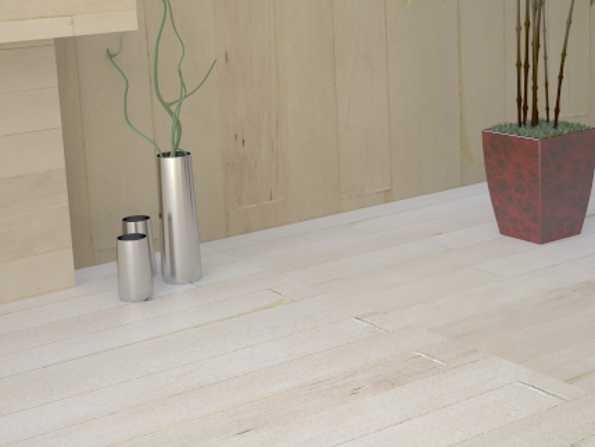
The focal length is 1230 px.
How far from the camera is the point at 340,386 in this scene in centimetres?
214

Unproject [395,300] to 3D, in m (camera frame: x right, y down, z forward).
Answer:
(0.21, 0.16, 2.58)

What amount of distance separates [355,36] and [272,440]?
1.59m

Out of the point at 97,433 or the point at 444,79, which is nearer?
the point at 97,433

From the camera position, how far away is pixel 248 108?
3.13m

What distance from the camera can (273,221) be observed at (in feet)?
10.6

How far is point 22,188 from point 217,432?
36.8 inches

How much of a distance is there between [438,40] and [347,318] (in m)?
1.23

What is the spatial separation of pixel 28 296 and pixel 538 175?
1194 mm

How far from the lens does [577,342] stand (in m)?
2.28

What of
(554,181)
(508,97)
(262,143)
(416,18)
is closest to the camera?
(554,181)

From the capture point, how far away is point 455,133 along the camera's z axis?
139 inches

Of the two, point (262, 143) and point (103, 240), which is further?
point (262, 143)

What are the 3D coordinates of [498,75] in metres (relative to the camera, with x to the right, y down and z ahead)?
(0.60, -0.44, 3.60)

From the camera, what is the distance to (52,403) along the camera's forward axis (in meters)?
2.14

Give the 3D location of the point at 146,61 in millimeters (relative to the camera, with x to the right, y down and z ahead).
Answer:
(-360, -387, 2941)

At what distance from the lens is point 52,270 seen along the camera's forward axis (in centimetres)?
276

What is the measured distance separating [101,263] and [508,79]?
4.52 ft

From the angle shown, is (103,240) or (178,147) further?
(103,240)

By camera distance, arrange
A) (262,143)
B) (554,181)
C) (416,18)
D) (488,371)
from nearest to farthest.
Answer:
(488,371) < (554,181) < (262,143) < (416,18)

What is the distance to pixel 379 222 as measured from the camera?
127 inches

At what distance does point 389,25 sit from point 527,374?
145 centimetres

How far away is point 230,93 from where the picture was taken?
3089 mm
